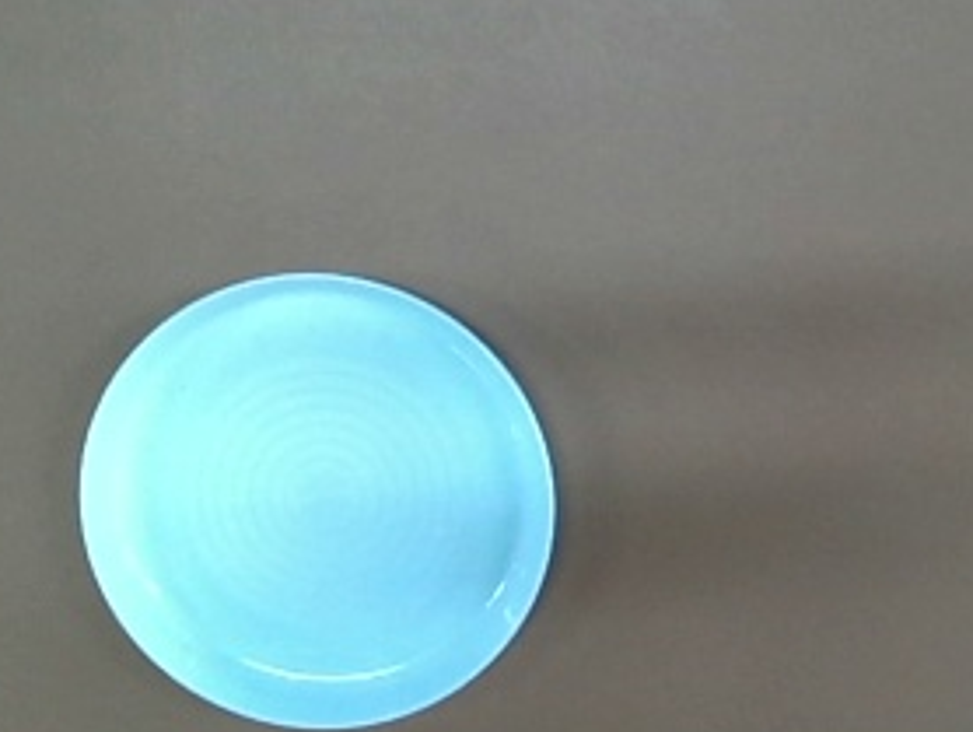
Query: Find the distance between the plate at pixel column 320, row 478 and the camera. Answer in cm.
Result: 54.1 centimetres
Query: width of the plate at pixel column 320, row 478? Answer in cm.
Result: 18.8 centimetres
